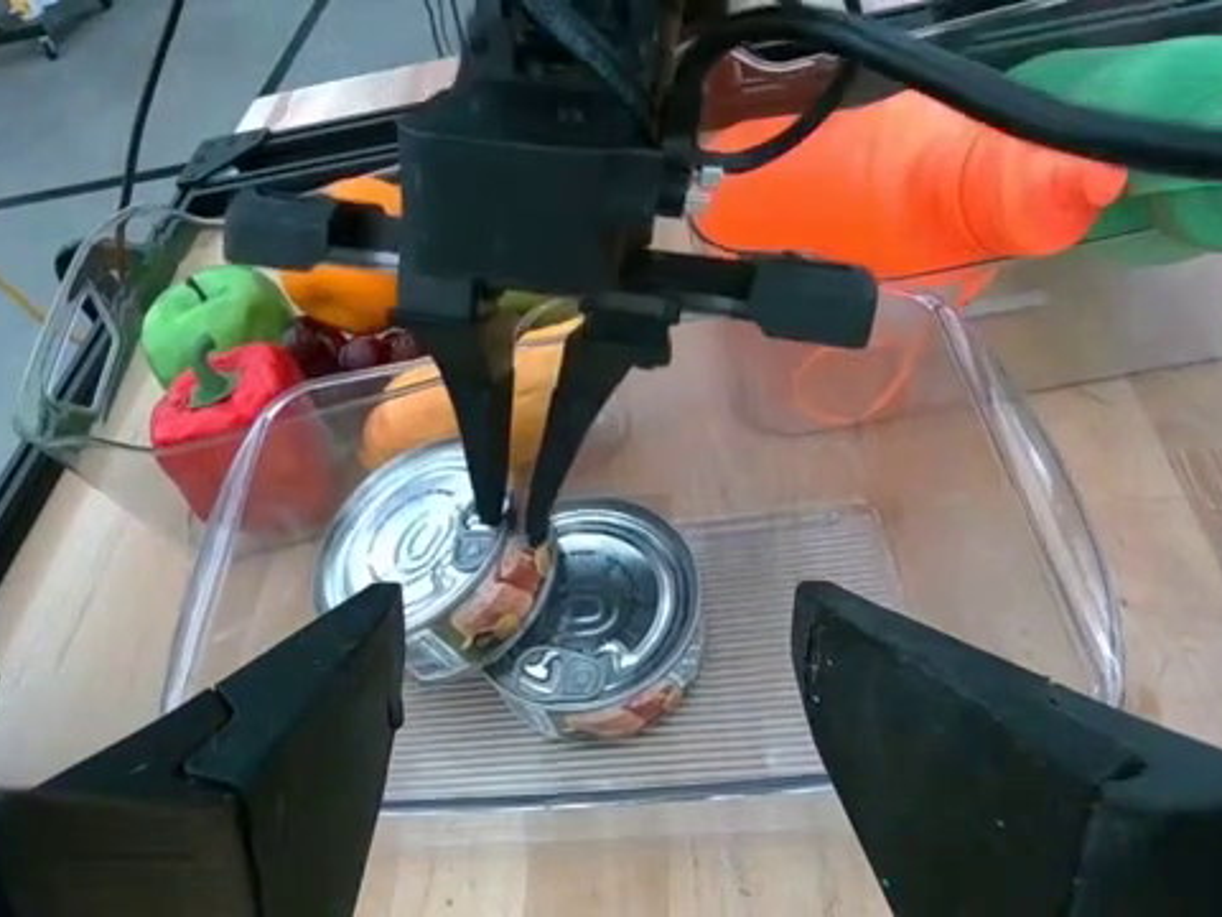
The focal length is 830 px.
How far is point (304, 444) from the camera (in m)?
0.345
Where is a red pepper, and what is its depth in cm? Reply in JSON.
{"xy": [230, 383], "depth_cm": 35.2}
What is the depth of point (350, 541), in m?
0.291
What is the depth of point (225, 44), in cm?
327.5
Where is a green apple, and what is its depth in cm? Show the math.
Position in the image: (225, 306)
Edges: (143, 345), (278, 290)
Apparent size = √((278 - 143)² + (345 - 290)²) = 146 px
Physical size ≈ 7.0 cm
Distance = focal length · physical size / apparent size = 830 · 7.0 / 146 = 39.8 cm
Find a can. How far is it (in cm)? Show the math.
Position in the image: (594, 676)
Edges: (563, 737), (658, 518)
Apparent size = √((658 - 563)² + (737 - 518)²) = 239 px
Physical size ≈ 8.4 cm
Distance = focal length · physical size / apparent size = 830 · 8.4 / 239 = 29.2 cm
